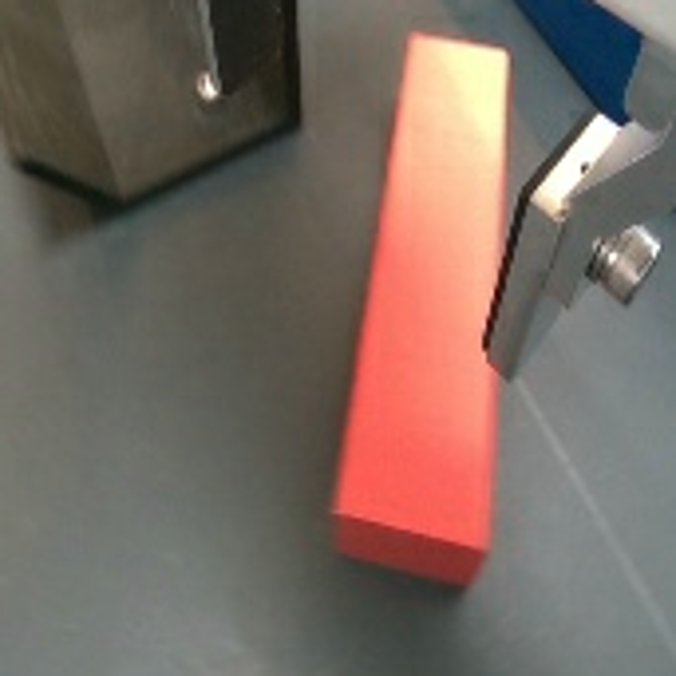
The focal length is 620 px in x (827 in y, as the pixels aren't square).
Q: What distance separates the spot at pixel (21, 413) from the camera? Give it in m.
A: 0.204 metres
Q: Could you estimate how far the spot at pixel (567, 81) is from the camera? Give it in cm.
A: 26.7 centimetres
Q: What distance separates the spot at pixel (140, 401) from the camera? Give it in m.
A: 0.206 metres
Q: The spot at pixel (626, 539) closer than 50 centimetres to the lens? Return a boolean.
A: true
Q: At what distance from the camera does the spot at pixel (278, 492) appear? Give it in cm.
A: 19.3 centimetres
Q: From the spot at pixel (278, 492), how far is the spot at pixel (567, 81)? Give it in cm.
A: 18.5 centimetres
